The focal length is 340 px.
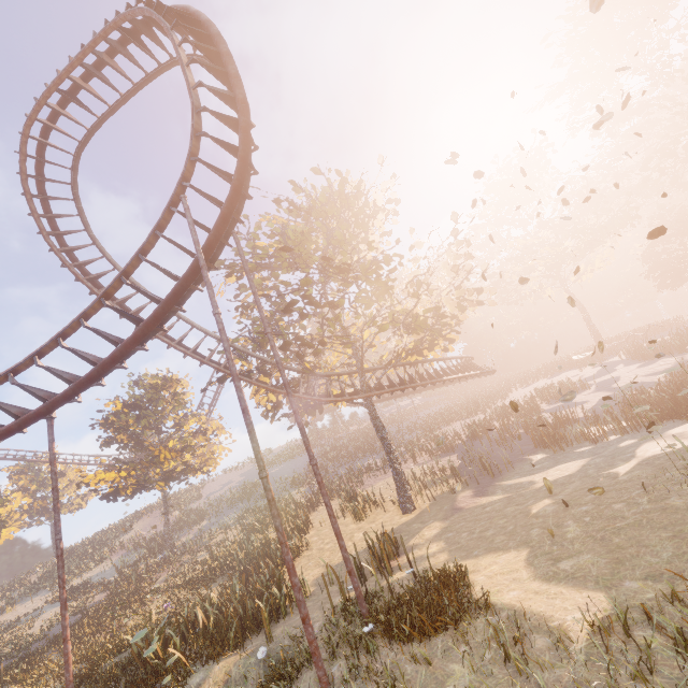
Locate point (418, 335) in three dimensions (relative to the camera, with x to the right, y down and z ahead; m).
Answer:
(4.08, -0.44, 18.80)

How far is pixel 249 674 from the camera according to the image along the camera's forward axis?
8812 millimetres

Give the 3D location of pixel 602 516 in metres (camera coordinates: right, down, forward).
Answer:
(6.24, 4.17, 8.30)

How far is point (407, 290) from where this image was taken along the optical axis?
1842 cm

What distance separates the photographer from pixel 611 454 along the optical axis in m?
13.7

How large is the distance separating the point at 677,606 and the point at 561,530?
3829mm

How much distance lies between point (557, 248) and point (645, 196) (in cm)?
1601

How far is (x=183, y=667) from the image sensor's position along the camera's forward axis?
364 inches

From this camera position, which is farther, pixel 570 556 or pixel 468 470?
pixel 468 470

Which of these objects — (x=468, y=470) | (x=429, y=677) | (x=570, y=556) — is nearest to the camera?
(x=429, y=677)

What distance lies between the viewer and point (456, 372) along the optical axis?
84.6 ft

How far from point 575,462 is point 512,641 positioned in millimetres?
11936

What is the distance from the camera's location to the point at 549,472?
49.4ft

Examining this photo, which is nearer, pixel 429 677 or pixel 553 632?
pixel 553 632

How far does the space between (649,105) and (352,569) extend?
48776 millimetres

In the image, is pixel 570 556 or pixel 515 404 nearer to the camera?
pixel 570 556

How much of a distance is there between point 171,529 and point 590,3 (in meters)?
49.4

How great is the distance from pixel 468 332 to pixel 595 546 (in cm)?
7506

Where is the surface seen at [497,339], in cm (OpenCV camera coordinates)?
(3301, -104, 7412)

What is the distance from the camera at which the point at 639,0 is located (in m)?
37.1

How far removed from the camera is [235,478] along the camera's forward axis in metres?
56.5

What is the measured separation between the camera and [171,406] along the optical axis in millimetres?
31562

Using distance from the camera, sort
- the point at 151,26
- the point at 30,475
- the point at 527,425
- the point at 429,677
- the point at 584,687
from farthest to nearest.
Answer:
the point at 30,475, the point at 527,425, the point at 151,26, the point at 429,677, the point at 584,687
